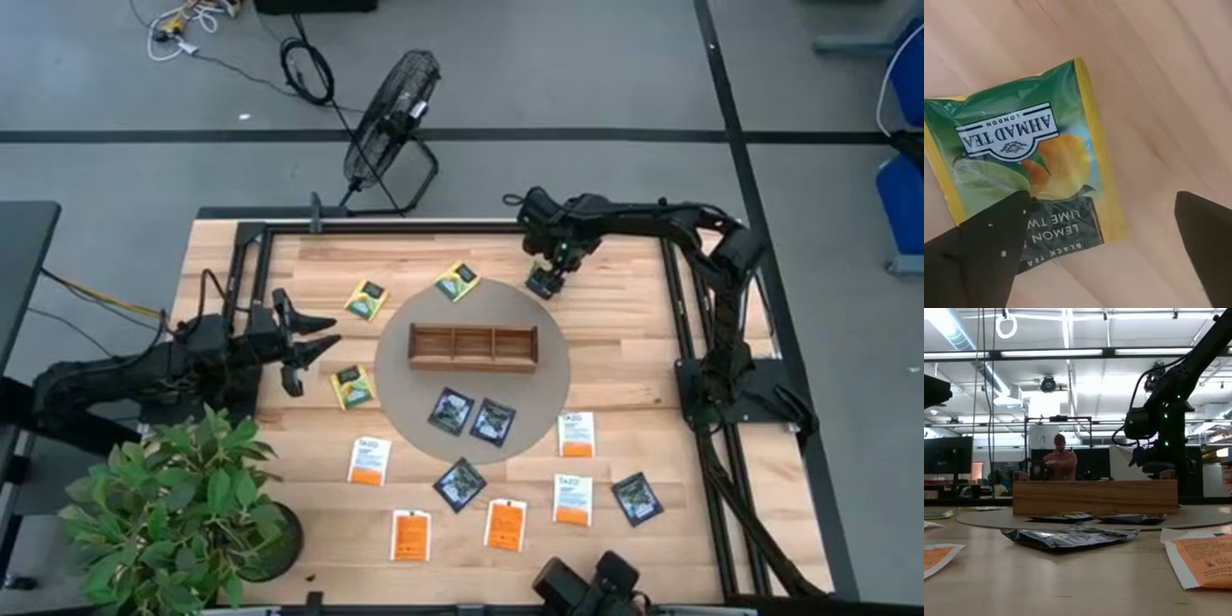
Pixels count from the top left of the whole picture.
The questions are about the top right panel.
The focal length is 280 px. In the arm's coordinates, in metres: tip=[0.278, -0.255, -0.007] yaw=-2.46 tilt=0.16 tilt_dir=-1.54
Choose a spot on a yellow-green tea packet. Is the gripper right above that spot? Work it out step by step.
Yellow-green tea packet: pixel (1020, 162)
Where the gripper would land: (1106, 201)
Offset right in the picture ≈ -0.032 m
Offset up in the picture ≈ 0.017 m
Picture right, in the arm's axes = (cos(yaw), sin(yaw)) = (cos(-2.46), sin(-2.46)) = (-0.777, -0.630)
Picture up, in the arm's axes = (-sin(yaw), cos(yaw)) = (0.630, -0.777)
Move = offset right × picture right + offset up × picture up = -0.032 × (-0.777, -0.630) + 0.017 × (0.630, -0.777) = (0.036, 0.007) m
Goal = tip + move = (0.278, -0.255) + (0.036, 0.007) = (0.314, -0.248) m
Length of the move = √(0.036² + 0.007²) = 0.037 m
Lined up (within 0.02 m)? 0.037 ≥ 0.02, so no
